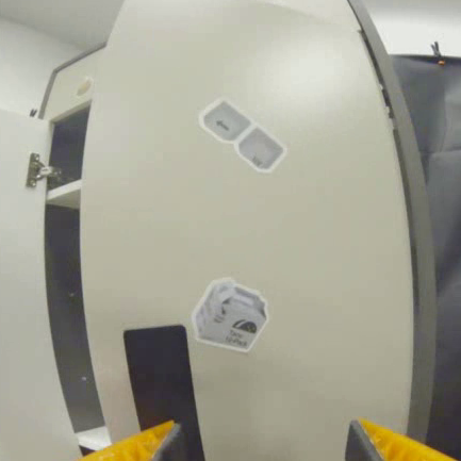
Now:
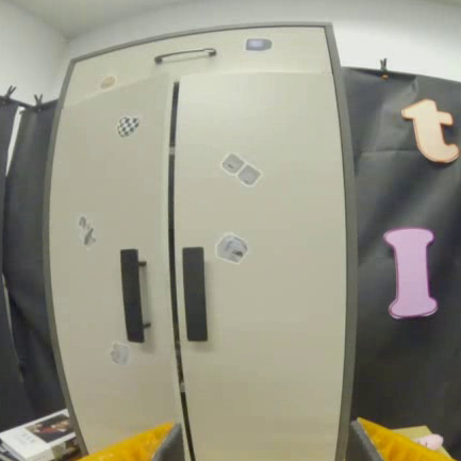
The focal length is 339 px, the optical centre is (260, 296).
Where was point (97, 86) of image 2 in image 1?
[74, 94]
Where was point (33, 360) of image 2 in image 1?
hidden
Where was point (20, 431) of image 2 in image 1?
out of view
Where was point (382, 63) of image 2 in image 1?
[434, 47]
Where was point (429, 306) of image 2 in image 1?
out of view
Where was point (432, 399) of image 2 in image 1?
out of view
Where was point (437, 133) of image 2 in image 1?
out of view
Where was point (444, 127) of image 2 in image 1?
out of view
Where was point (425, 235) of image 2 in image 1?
out of view
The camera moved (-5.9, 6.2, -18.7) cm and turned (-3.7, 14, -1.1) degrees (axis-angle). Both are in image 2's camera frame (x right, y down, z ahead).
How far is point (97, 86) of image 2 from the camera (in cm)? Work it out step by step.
Same point in image 1: (74, 94)
Lens distortion: too large to triangulate
Depth: about 46.7 cm
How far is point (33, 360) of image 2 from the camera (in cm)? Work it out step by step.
Same point in image 1: hidden, so can't triangulate
Depth: about 104.7 cm
